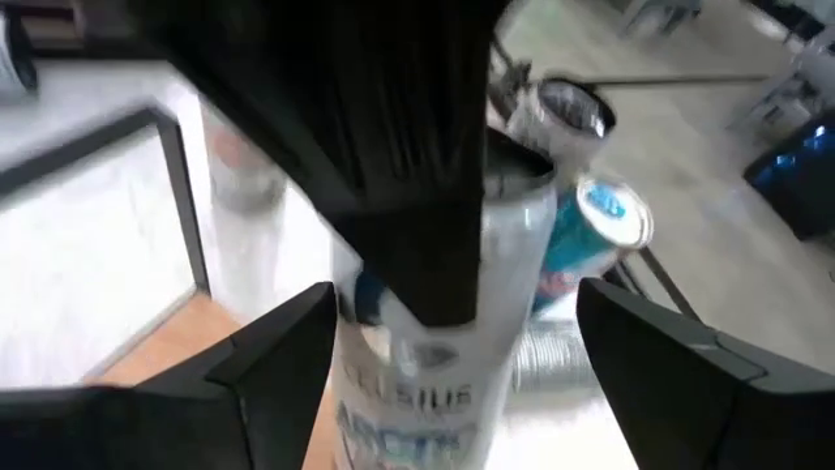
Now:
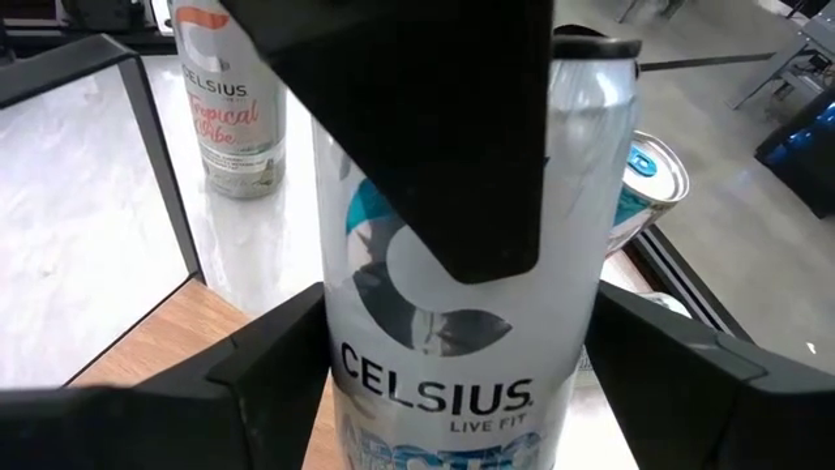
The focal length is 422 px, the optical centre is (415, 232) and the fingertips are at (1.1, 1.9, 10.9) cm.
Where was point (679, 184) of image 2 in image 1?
[644, 228]
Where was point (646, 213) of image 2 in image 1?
[614, 251]
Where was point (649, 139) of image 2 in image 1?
[622, 180]
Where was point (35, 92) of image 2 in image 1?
[93, 149]
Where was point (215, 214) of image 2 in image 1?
[219, 224]
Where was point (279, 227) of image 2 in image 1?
[278, 238]
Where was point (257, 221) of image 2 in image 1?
[258, 232]
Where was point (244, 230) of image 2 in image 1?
[246, 240]
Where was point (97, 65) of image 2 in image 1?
[139, 123]
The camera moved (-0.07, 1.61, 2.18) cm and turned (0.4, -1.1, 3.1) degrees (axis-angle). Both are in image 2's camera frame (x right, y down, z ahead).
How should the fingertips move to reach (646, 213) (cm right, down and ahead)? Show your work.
In image 1: (614, 251)
Lens distortion: small
With the camera's turn undone = (614, 251) rotated by (-0.4, 1.1, -3.1) degrees = (625, 243)
Parallax in y = 243 - 213 = 30 px
Pixels from centre = 243 - 232 = 11 px
Depth = (focal length * move down - pixels from centre * move ahead) / parallax = (422 * 1.61 - 11 * 2.18) / 30 = (679.42 - 23.98) / 30 = 655.44 / 30 = 21.8 cm
Right of the camera = (x - centre x) * depth / focal length = (646 - 415) * 21.8 / 422 = 11.9 cm
Down from the camera = (y - centre y) * depth / focal length = (213 - 232) * 21.8 / 422 = -1.0 cm
From the fingertips = (right, down, depth) - fingertips = (11.9, -1.0, 21.8) - (1.1, 1.9, 10.9) = (10.8, -2.9, 10.9) cm
Between the fingers? no
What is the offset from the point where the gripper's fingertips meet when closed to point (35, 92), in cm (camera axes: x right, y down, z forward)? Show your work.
In image 1: (93, 149)
Lens distortion: small
With the camera's turn undone = (93, 149) rotated by (-0.4, 1.1, -3.1) degrees = (102, 170)
Parallax in y = 170 - 92 = 78 px
Pixels from centre = 170 - 232 = -62 px
Depth = (focal length * move down - pixels from centre * move ahead) / parallax = (422 * 1.61 - (-62) * 2.18) / 78 = (679.42 - (-135.16)) / 78 = 814.58 / 78 = 10.4 cm
Right of the camera = (x - centre x) * depth / focal length = (35 - 415) * 10.4 / 422 = -9.4 cm
Down from the camera = (y - centre y) * depth / focal length = (92 - 232) * 10.4 / 422 = -3.5 cm
From the fingertips = (right, down, depth) - fingertips = (-9.4, -3.5, 10.4) - (1.1, 1.9, 10.9) = (-10.5, -5.4, -0.5) cm
Between the fingers? no
